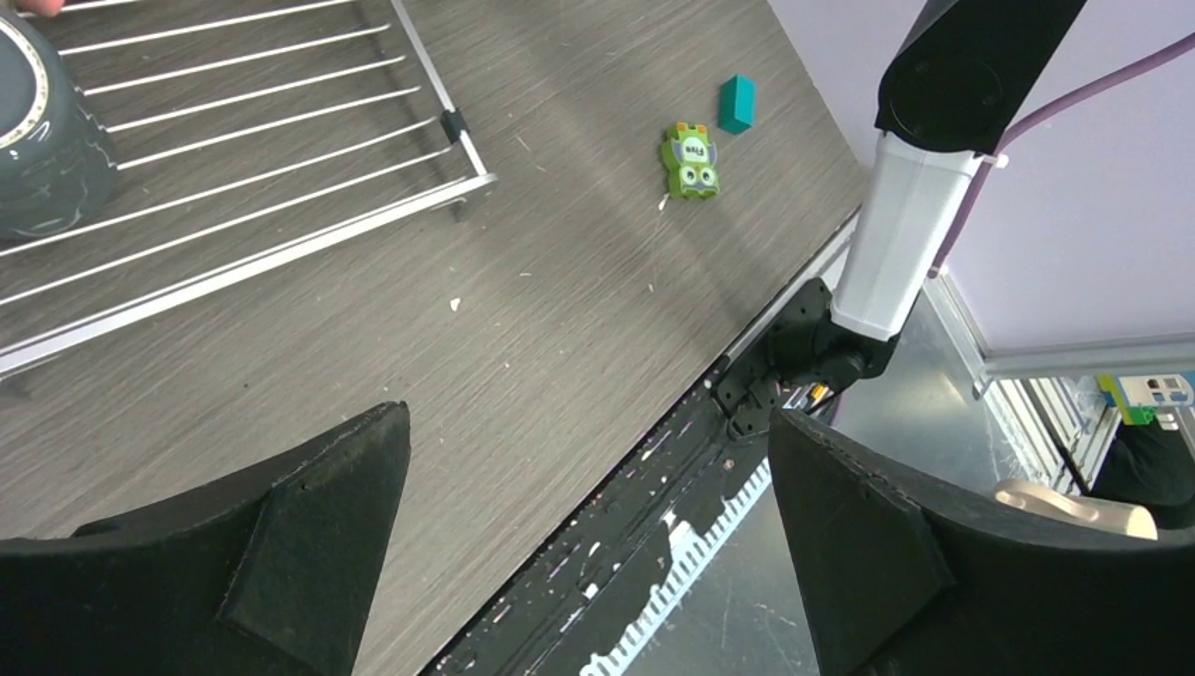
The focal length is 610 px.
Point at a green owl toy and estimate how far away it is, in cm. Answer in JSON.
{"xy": [691, 154], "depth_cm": 58.3}
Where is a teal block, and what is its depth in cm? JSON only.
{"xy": [736, 109], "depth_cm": 61.5}
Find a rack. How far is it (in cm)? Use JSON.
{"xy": [271, 104], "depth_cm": 42.5}
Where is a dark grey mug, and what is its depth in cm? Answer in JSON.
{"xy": [55, 144], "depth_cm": 27.0}
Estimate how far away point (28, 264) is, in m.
0.35
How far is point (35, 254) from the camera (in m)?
0.35
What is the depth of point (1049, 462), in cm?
86.6
